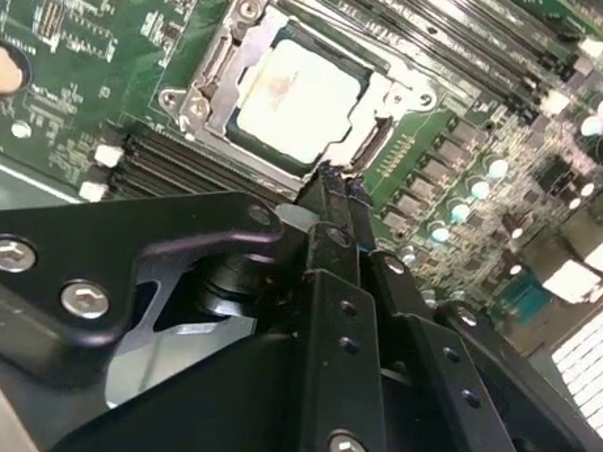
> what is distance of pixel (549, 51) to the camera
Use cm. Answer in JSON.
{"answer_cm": 20.8}
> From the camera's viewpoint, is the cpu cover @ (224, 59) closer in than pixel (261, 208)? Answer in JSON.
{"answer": false}
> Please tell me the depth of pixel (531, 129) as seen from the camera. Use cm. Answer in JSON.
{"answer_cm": 22.8}
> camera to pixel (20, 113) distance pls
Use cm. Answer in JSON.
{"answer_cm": 22.6}
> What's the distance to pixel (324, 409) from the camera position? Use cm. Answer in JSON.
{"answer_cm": 6.7}
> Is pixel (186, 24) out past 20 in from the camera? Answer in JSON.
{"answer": false}
